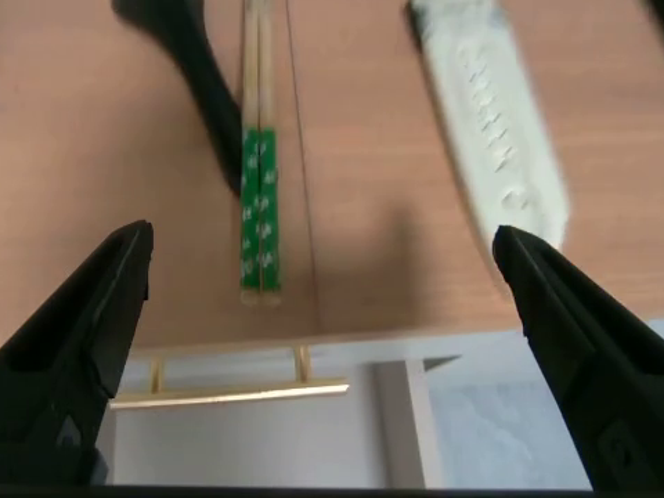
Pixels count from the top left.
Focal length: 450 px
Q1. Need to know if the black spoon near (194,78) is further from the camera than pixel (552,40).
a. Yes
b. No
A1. b.

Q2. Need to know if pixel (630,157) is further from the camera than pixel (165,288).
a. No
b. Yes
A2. b.

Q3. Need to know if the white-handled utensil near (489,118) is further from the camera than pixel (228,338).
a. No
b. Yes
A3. b.

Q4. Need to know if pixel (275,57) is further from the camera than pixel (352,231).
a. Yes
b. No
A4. a.

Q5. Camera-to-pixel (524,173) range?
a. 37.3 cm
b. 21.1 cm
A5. b.

